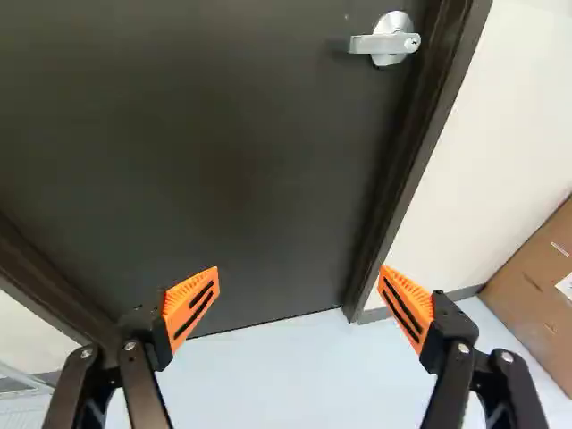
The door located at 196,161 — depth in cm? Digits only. 45.7
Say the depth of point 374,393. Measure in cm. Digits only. 76.5
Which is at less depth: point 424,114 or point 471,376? point 471,376
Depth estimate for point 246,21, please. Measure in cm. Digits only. 33.4
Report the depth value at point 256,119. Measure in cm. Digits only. 42.7
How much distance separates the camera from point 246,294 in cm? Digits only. 80.0
